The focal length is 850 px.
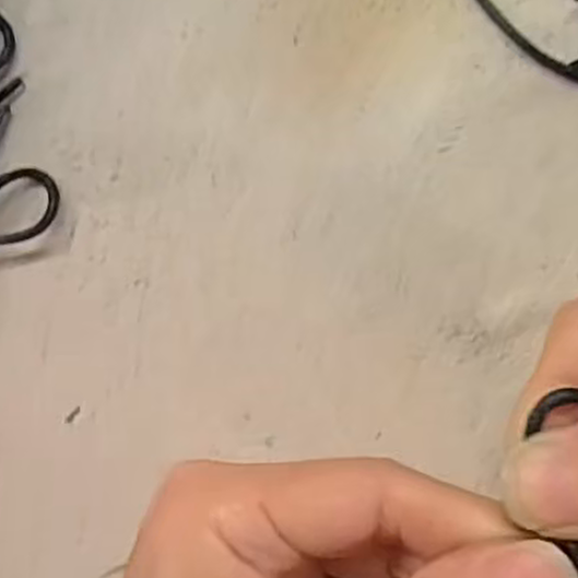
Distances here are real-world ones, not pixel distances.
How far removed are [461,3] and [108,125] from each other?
10.3 cm

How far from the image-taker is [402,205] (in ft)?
0.750

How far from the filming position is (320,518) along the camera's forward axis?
0.548 ft

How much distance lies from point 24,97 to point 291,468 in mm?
140

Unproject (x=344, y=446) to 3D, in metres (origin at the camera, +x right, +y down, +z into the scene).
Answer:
(0.015, 0.042, 0.229)

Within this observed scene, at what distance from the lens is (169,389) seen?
236mm

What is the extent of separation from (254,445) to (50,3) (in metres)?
0.138

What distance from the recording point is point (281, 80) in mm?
233

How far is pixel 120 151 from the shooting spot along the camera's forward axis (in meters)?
0.239

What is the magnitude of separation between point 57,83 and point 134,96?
0.078ft

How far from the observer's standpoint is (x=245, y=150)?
234 mm

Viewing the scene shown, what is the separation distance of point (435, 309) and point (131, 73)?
0.352 feet

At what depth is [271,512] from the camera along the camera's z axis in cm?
16.5

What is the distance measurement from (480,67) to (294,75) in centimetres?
5.0

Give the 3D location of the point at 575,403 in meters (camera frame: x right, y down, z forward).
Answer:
(0.054, 0.022, 0.162)

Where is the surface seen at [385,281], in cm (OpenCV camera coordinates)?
(2.6, -0.2, 22.9)

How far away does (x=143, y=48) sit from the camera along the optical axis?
238mm

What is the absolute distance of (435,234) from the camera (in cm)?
22.7
